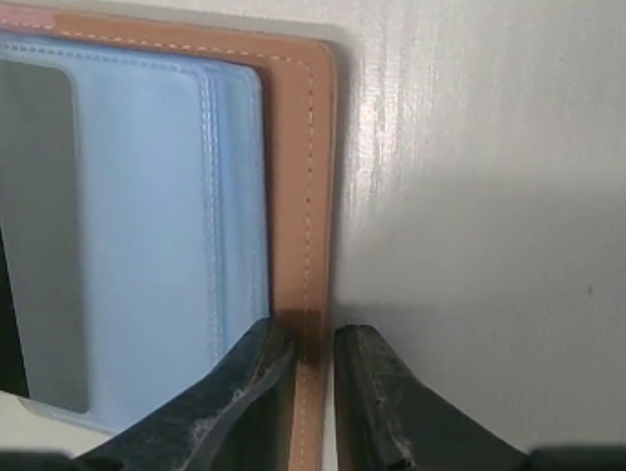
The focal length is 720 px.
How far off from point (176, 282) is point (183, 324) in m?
0.010

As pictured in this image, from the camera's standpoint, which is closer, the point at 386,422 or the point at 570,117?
the point at 386,422

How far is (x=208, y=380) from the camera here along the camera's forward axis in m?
0.105

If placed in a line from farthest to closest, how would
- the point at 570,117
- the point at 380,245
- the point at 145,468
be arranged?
the point at 380,245 → the point at 570,117 → the point at 145,468

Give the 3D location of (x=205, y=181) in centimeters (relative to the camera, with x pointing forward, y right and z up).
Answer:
(14.1, -2.1, 1.0)

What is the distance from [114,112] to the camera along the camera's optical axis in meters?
0.142

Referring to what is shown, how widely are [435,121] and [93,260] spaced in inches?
3.21

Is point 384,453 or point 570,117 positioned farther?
point 570,117

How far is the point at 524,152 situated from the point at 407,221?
0.083 ft

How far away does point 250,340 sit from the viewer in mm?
127

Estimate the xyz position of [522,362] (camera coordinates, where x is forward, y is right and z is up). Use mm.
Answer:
(137, 41, -25)

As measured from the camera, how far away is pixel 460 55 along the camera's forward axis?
0.397ft

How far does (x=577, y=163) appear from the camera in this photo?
12.0 cm

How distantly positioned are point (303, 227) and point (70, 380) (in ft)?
0.257

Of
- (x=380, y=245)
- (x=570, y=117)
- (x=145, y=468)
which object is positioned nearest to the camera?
(x=145, y=468)

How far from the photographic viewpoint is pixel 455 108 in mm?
125

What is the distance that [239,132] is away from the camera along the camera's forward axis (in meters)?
0.134

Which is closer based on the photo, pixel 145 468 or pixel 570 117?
pixel 145 468

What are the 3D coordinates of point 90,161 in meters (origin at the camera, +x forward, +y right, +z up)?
(0.149, -0.046, 0.015)

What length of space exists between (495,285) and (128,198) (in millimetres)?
76

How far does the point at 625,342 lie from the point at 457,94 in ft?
0.179

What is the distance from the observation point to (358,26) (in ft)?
0.412

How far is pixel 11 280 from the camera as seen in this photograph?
0.170 meters
